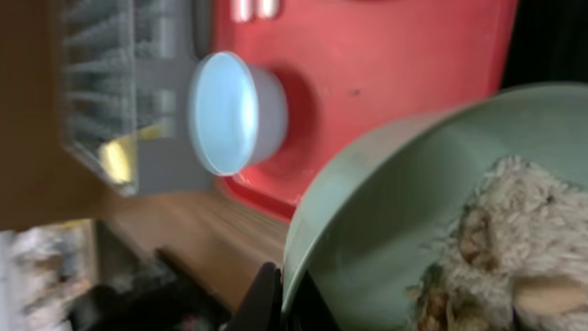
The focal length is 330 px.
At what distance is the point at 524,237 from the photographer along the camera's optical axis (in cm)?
12.4

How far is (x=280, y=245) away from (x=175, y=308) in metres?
0.216

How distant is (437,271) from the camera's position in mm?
132

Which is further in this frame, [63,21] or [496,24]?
[63,21]

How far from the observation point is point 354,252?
12.5 cm

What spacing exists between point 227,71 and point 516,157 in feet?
0.918

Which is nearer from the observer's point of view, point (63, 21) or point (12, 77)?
point (63, 21)

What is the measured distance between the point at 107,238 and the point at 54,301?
139.6 cm

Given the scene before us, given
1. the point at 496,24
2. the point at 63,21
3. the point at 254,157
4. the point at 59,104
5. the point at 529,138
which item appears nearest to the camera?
the point at 529,138

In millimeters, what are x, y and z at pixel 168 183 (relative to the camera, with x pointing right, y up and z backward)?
(-159, -23, -413)

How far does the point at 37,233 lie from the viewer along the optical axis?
1684 millimetres

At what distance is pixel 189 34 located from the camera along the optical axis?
39.1 centimetres

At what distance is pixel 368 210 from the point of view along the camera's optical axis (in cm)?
12.0

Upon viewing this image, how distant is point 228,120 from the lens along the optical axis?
0.370m

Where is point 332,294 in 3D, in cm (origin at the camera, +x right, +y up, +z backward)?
(1.4, -4.8, -12.4)

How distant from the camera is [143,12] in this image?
1.178ft

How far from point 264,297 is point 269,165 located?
0.906 feet

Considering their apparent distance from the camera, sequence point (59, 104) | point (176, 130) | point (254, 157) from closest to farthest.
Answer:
point (254, 157), point (176, 130), point (59, 104)

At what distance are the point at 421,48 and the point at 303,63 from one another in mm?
110

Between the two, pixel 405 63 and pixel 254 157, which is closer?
pixel 405 63

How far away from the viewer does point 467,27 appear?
0.195 meters

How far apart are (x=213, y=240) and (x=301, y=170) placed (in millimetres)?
215

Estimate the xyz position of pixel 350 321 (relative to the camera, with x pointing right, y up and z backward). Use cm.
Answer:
(2.1, -5.8, -12.6)
